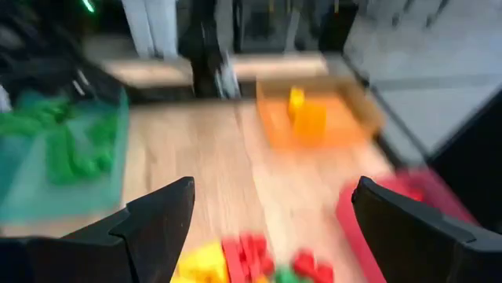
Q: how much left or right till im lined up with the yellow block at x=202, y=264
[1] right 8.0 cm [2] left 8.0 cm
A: [2] left 8.0 cm
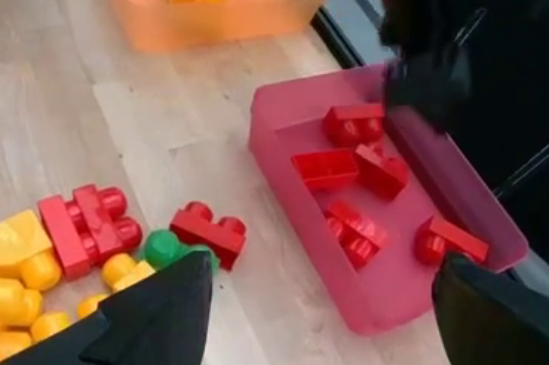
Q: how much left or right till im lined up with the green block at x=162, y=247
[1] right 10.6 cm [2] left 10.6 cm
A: [2] left 10.6 cm
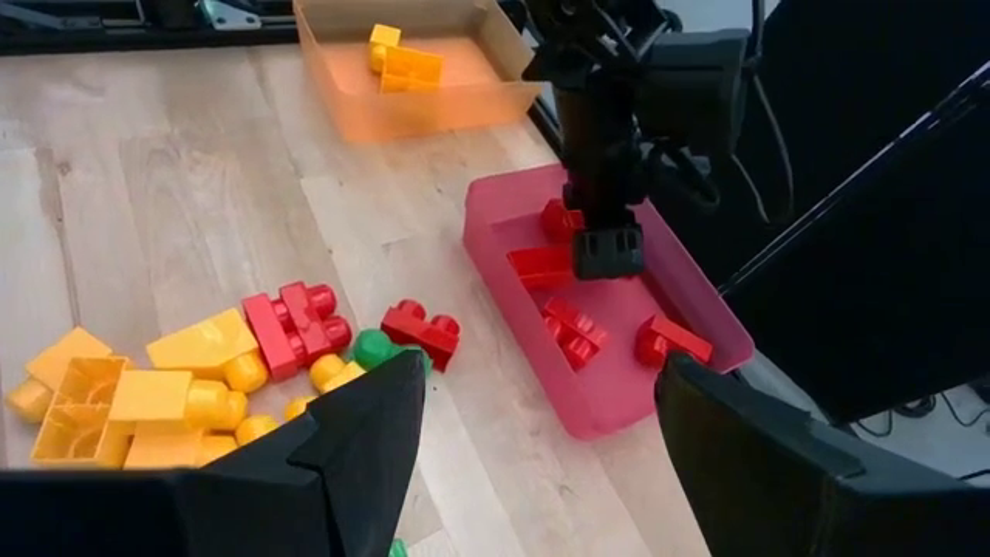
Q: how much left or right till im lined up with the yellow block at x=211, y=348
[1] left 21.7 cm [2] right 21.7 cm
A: [1] left 21.7 cm
